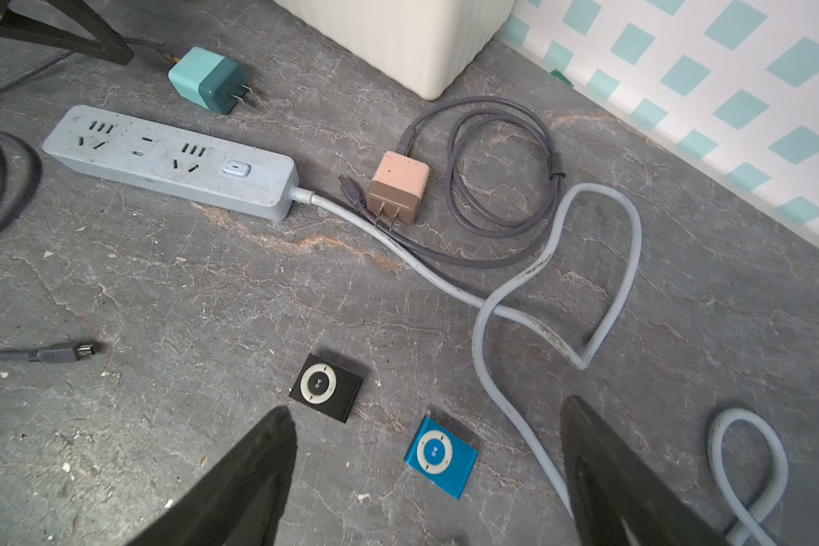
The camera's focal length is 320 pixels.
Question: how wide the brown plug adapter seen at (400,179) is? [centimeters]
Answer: 4.1 cm.

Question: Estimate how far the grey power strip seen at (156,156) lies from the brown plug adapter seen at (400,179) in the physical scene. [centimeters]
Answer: 18.2 cm.

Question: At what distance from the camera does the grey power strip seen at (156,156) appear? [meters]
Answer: 0.240 m.

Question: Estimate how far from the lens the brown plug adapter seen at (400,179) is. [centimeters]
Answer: 25.9 cm.

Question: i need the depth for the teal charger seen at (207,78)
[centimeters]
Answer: 27.1 cm.

